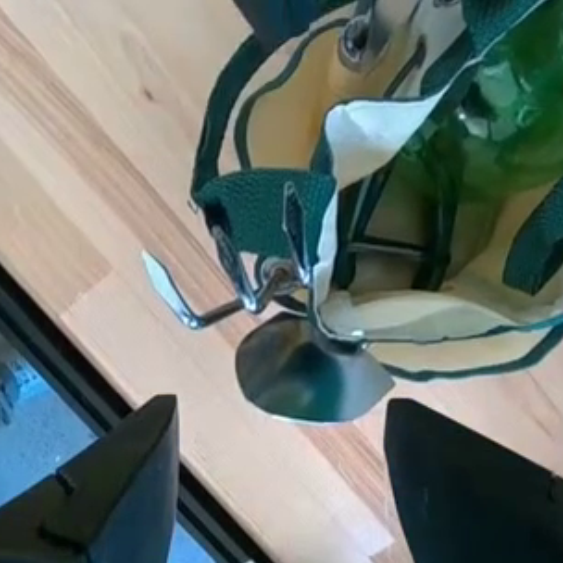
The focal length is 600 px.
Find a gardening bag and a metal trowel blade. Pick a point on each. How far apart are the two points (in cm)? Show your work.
Gardening bag: pixel (439, 336), depth ≈ 18.7 cm
Metal trowel blade: pixel (312, 371), depth ≈ 17.4 cm
Gap across the image ≈ 4.3 cm
Depth gap = 18.7 - 17.4 = 1.3 cm
Straight-line distance = sqrt(gap across the image^2 + depth gap^2) = sqrt(4.3^2 + 1.3^2) = 4.5 cm
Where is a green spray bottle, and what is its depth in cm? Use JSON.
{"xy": [513, 104], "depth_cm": 20.5}
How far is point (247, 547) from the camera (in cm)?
37.7
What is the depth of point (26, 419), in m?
1.313
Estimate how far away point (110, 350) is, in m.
0.349
